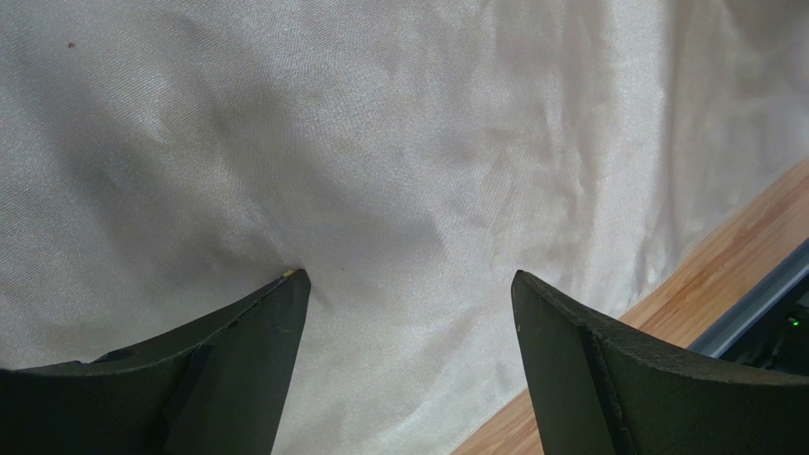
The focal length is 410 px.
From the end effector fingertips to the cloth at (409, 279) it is 0.028 metres.
